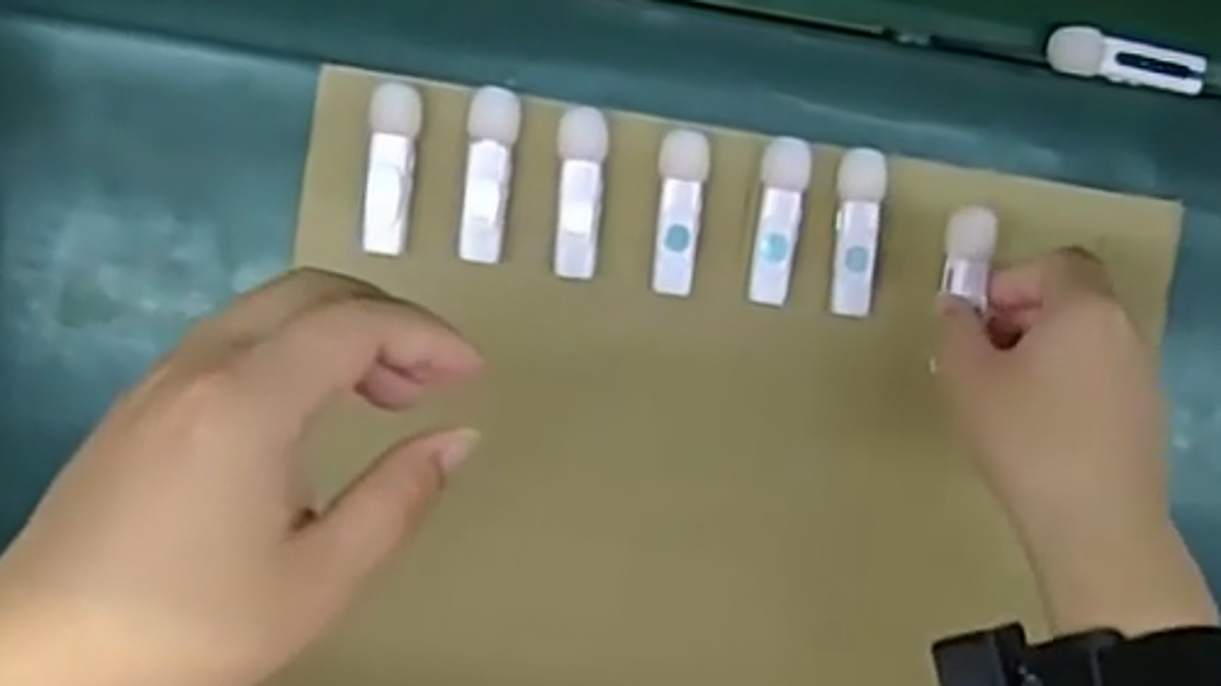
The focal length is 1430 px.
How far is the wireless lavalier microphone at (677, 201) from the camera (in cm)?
56.2
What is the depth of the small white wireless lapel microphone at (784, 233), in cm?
56.8
